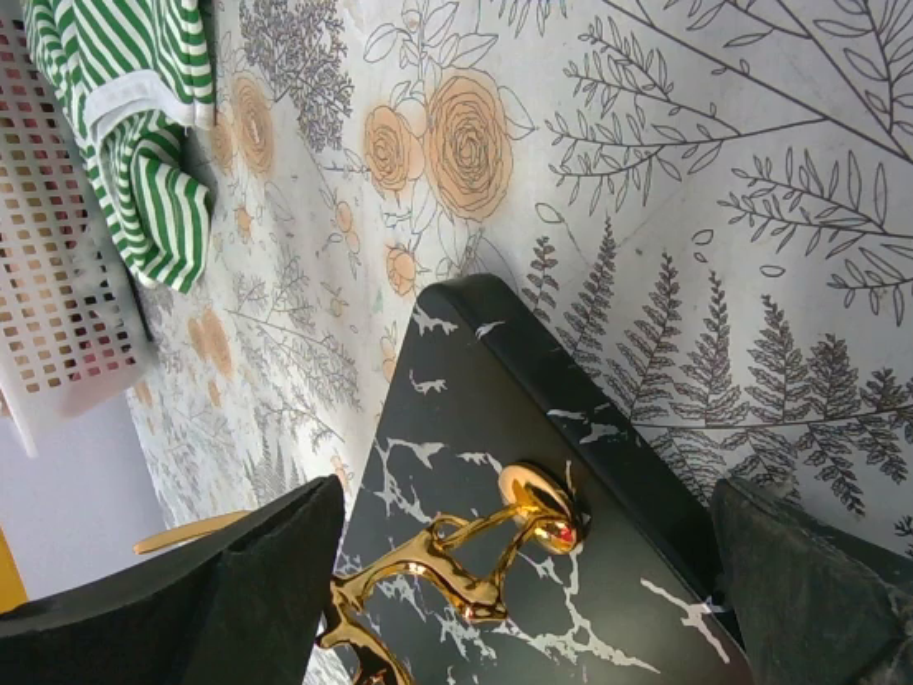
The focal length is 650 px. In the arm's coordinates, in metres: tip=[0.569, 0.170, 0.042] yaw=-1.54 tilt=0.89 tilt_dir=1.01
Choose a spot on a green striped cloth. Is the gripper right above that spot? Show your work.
Green striped cloth: pixel (122, 61)
Going straight down, the gripper lands at: (576, 461)
Offset right in the image ≈ -0.309 m
Offset up in the image ≈ 0.105 m
Image right, in the arm's axes = (cos(yaw), sin(yaw)) = (cos(-1.54), sin(-1.54)) = (0.031, -1.000)
Image up, in the arm's axes = (-sin(yaw), cos(yaw)) = (1.000, 0.031)
Move = offset right × image right + offset up × image up = -0.309 × (0.031, -1.000) + 0.105 × (1.000, 0.031) = (0.095, 0.312) m
Target = tip + move = (0.569, 0.170) + (0.095, 0.312) = (0.664, 0.482) m
Length of the move = √(0.095² + 0.312²) = 0.326 m
Lined up (within 0.02 m)? 0.326 ≥ 0.02, so no
